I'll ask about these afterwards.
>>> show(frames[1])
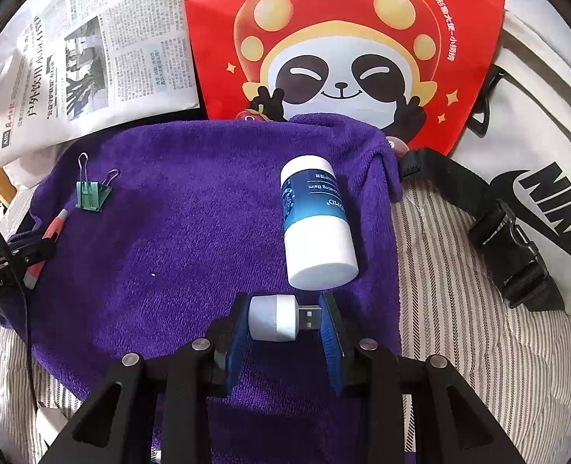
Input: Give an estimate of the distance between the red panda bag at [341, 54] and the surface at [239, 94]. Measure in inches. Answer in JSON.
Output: {"answer_in": 3.3}
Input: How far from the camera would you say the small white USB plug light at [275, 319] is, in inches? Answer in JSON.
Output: {"answer_in": 4.0}
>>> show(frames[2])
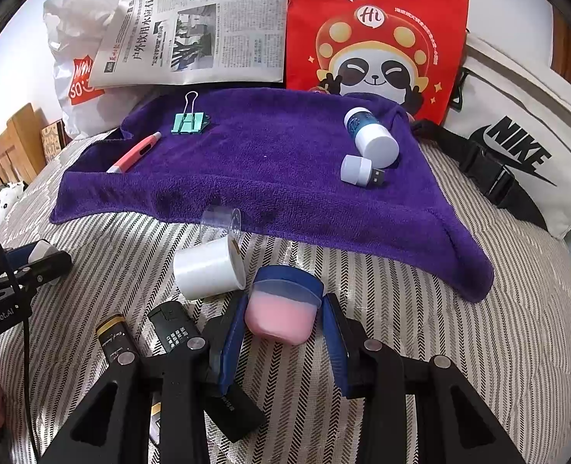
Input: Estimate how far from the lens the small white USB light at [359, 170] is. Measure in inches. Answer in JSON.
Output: {"answer_in": 6.8}
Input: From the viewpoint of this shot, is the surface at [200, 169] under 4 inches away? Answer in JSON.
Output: {"answer": false}
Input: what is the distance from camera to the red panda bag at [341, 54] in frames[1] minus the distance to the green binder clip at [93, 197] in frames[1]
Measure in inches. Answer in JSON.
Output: {"answer_in": -1.4}
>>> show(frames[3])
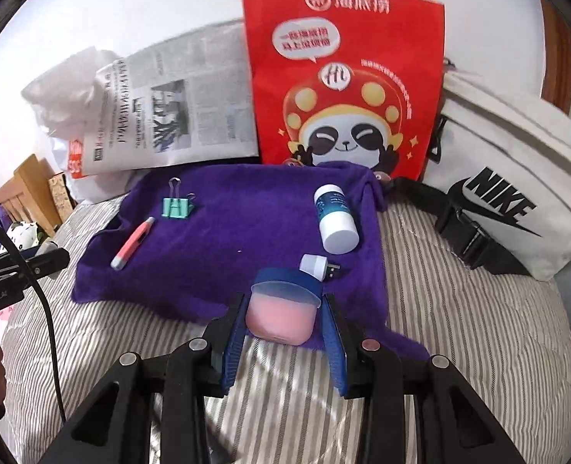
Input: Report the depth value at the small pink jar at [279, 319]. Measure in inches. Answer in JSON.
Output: {"answer_in": 4.2}
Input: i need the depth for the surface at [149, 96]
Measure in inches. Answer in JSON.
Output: {"answer_in": 10.4}
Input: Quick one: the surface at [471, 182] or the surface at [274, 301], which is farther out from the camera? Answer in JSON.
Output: {"answer": "surface at [471, 182]"}
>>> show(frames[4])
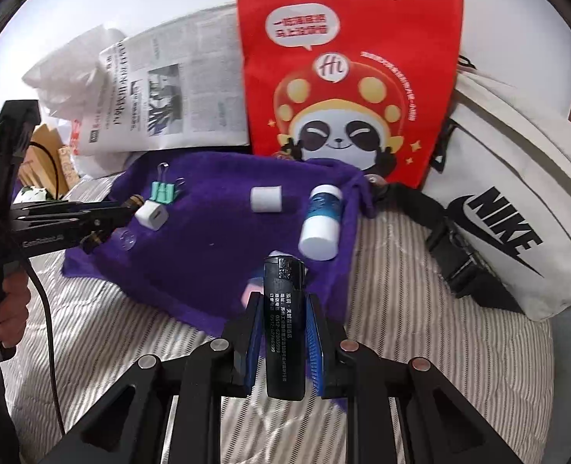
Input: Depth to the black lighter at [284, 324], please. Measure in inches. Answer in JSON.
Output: {"answer_in": 4.2}
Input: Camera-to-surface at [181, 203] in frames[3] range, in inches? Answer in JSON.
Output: {"answer_in": 11.5}
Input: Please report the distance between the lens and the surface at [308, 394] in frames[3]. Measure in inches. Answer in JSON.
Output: {"answer_in": 5.8}
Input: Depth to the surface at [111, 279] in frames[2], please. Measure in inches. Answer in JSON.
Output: {"answer_in": 5.1}
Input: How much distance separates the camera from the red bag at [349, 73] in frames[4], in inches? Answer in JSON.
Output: {"answer_in": 7.7}
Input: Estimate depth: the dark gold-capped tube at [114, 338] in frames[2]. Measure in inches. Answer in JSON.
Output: {"answer_in": 3.7}
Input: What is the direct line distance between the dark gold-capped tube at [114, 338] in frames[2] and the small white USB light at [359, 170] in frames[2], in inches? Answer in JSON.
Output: {"answer_in": 7.8}
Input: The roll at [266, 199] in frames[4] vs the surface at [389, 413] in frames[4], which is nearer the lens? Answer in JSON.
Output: {"answer": "surface at [389, 413] in frames[4]"}
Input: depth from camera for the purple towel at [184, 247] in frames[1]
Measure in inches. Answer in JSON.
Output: {"answer_in": 5.8}
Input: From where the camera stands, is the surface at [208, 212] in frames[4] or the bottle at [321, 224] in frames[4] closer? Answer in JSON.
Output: {"answer": "bottle at [321, 224] in frames[4]"}
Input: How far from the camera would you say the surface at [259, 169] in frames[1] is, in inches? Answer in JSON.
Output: {"answer_in": 7.1}
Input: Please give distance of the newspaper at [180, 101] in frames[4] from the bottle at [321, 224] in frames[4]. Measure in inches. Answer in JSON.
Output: {"answer_in": 10.1}
